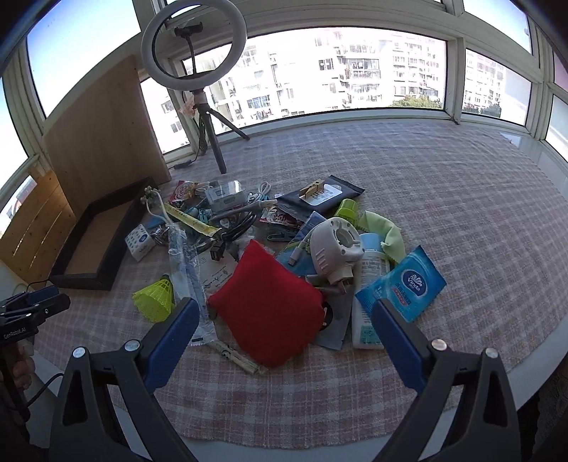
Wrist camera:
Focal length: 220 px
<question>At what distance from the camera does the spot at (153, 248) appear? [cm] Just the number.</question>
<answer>38.1</answer>
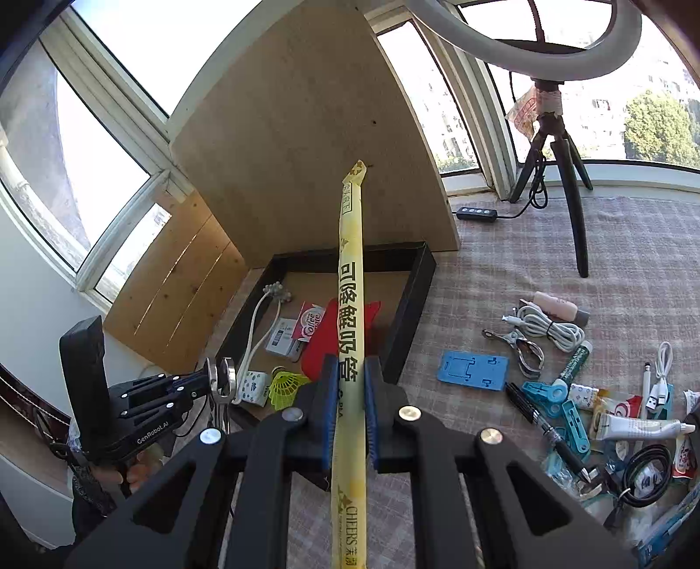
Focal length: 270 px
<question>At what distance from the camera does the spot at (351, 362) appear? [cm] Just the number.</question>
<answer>11.8</answer>
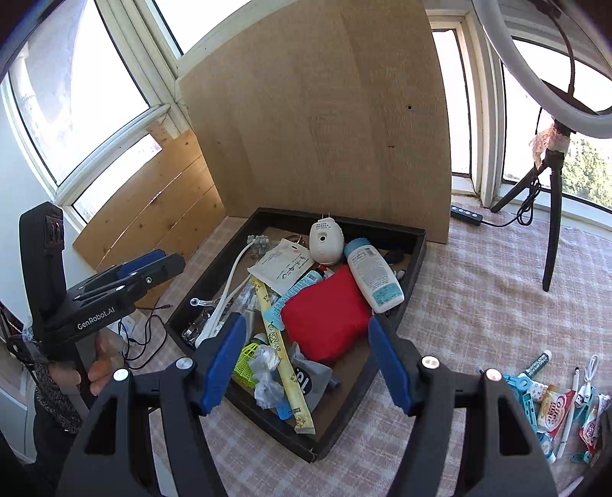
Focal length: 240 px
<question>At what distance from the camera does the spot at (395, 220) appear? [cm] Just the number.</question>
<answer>35.8</answer>
